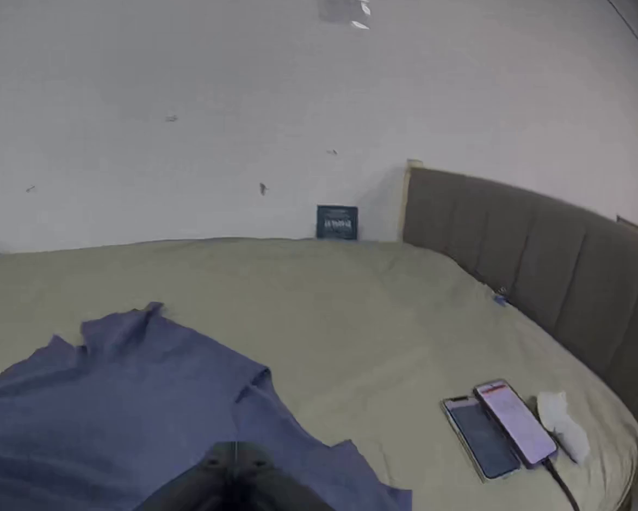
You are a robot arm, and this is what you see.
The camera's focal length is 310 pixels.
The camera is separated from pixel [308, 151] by 118.7 centimeters.
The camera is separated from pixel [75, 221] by 97.7 centimeters.
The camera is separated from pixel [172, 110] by 99.6 centimeters.
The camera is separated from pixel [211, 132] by 106.2 centimeters.
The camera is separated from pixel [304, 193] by 122.8 centimeters.
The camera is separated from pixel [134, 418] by 28.5 centimeters.
